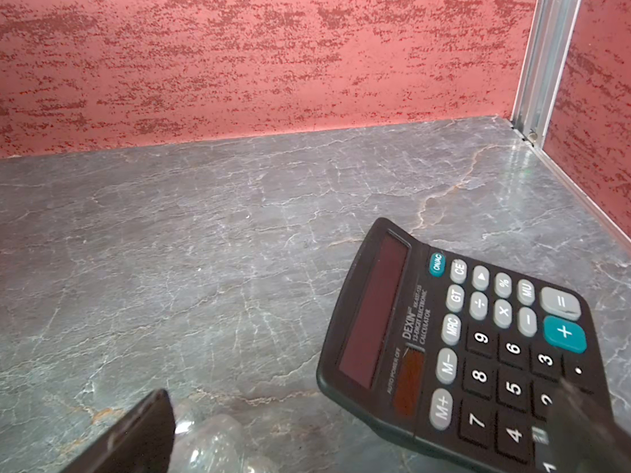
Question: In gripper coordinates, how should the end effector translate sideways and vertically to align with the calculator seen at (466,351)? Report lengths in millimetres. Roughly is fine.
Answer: Shift 59 mm to the right and 74 mm down.

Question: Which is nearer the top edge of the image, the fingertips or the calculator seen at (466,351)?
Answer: The calculator seen at (466,351) is nearer the top of the image than the fingertips.

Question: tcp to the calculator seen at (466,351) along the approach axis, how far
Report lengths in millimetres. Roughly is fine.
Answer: 88 mm more.

